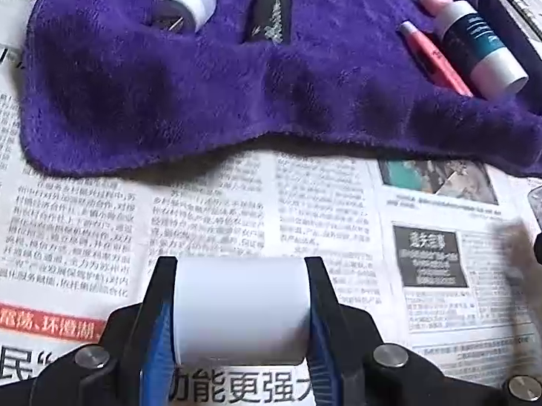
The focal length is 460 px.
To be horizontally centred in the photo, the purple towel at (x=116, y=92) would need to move right.
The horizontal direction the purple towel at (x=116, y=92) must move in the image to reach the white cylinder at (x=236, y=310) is right.
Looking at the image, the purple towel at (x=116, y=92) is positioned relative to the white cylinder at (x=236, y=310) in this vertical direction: up.
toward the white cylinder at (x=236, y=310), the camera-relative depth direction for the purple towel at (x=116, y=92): closer
